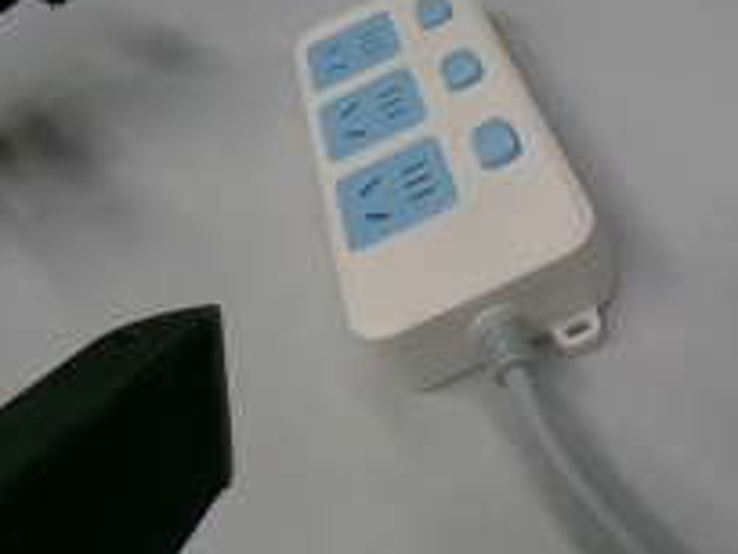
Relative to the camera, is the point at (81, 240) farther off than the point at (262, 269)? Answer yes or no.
Yes
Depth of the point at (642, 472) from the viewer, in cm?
About 17.8 cm
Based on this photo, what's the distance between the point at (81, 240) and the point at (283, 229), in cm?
About 10.5 cm
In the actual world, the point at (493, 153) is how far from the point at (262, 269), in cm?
About 10.3 cm
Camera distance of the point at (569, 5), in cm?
About 30.3 cm
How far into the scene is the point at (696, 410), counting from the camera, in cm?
About 18.0 cm
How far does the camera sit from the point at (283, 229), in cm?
About 29.6 cm
